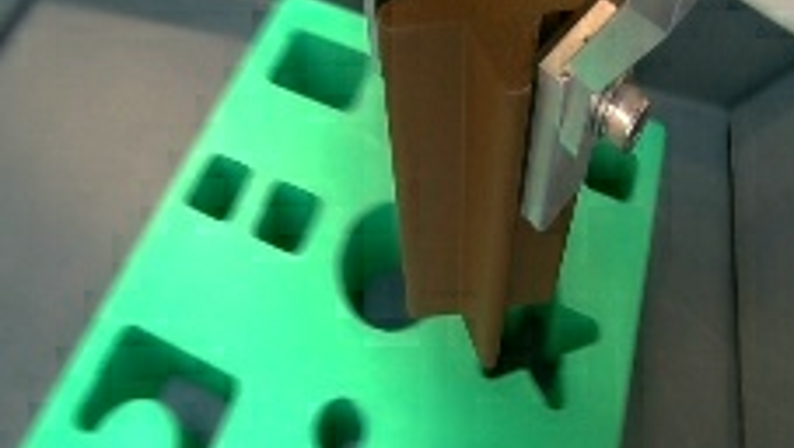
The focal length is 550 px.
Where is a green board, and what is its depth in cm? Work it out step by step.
Location: (253, 400)
Endpoints: (132, 261), (617, 441)
Apparent size = √((617 − 132)² + (441 − 261)²) = 517 px
Actual size ≈ 22.5 cm
Distance = focal length × actual size / apparent size = 550 × 22.5 / 517 = 23.9 cm
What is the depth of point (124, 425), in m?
0.22
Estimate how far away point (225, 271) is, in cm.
25.3
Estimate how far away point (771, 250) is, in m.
0.29
